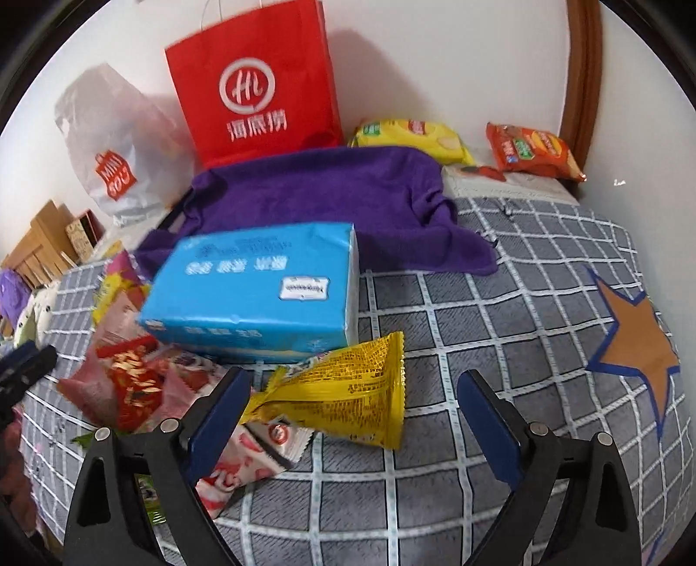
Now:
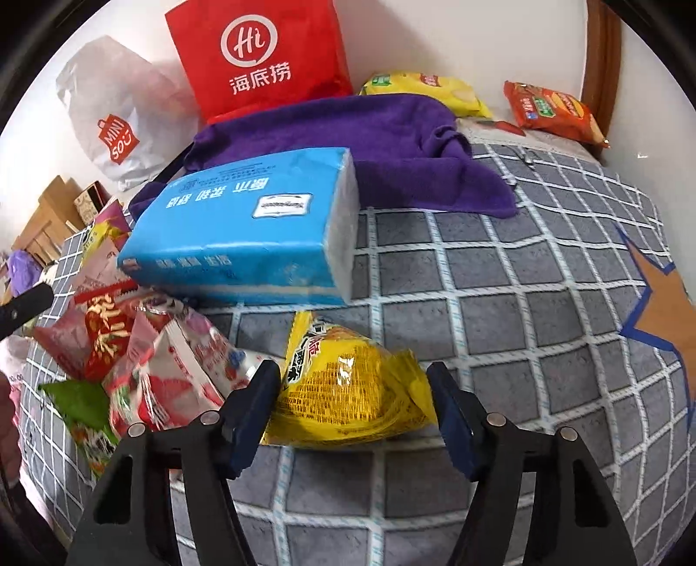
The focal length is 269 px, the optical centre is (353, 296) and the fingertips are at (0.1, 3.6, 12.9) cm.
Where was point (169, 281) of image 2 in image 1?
[193, 342]
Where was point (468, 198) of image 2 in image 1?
[454, 259]
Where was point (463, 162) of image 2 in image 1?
[450, 230]
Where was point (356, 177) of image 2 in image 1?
[358, 248]
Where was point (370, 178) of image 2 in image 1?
[369, 246]
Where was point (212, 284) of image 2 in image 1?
[237, 347]
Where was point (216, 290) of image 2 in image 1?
[239, 351]
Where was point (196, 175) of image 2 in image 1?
[211, 239]
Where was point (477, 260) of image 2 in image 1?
[462, 318]
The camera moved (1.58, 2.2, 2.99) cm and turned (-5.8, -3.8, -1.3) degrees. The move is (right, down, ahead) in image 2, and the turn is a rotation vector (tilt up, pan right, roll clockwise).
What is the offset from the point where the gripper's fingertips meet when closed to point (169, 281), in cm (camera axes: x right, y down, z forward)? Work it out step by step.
Match in image 1: (193, 342)
Lens distortion: too large to triangulate
Estimated depth ≈ 14.1 cm
Right of the camera ≈ -11.6 cm
Down from the camera ≈ -0.9 cm
Offset = (right, down, depth) - fingertips = (-11.6, -0.9, 14.1) - (0.1, 3.6, 12.9) = (-11.7, -4.5, 1.2) cm
Between the fingers? no
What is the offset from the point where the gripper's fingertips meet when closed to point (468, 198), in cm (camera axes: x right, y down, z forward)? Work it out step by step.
Match in image 1: (454, 259)
Lens distortion: too large to triangulate
Estimated depth ≈ 17.3 cm
Right of the camera ≈ 8.4 cm
Down from the camera ≈ -7.1 cm
Offset = (right, down, depth) - fingertips = (8.4, -7.1, 17.3) - (0.1, 3.6, 12.9) = (8.3, -10.7, 4.4) cm
Between the fingers? no
